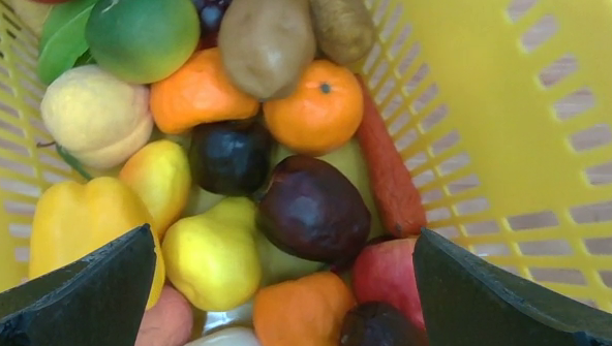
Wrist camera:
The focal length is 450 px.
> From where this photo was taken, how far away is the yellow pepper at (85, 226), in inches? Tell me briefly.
The yellow pepper at (85, 226) sits 9.4 inches from the camera.
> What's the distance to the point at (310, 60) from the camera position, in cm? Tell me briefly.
The z-distance from the camera to the point at (310, 60) is 29.2 centimeters.
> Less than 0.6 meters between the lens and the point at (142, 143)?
yes
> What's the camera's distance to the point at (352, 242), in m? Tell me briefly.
The point at (352, 242) lies at roughly 0.313 meters from the camera.
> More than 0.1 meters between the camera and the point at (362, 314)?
yes
